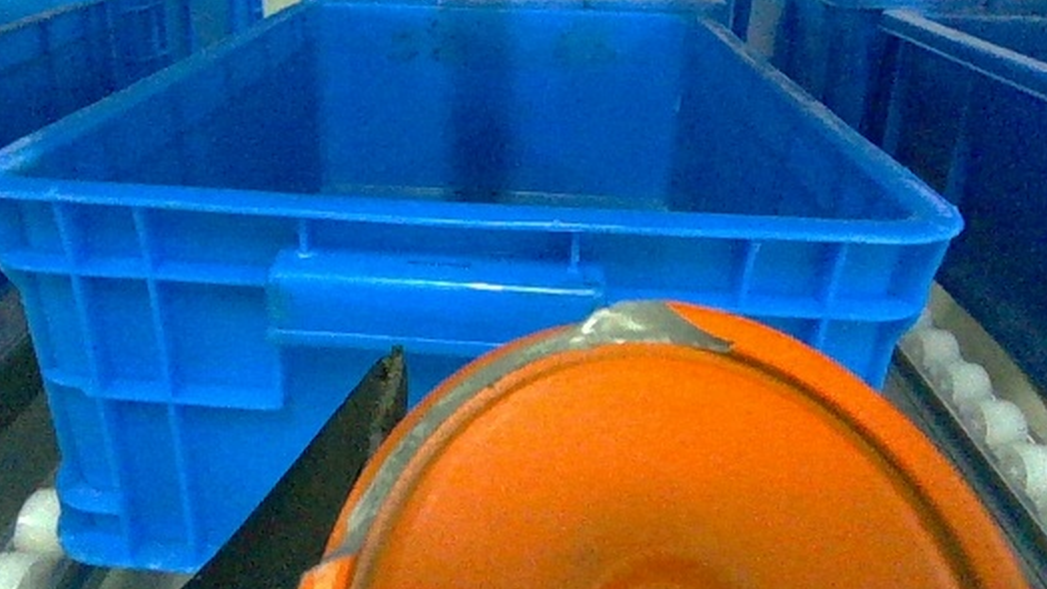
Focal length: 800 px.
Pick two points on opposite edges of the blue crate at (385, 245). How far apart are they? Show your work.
Actual size: about 32.7 cm
Opposite edges: (35, 341), (839, 123)
Apparent size = sqrt((839 - 35)^2 + (341 - 123)^2) = 833 px
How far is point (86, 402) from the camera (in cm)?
28.9
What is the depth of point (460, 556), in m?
0.07
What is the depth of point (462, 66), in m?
0.64
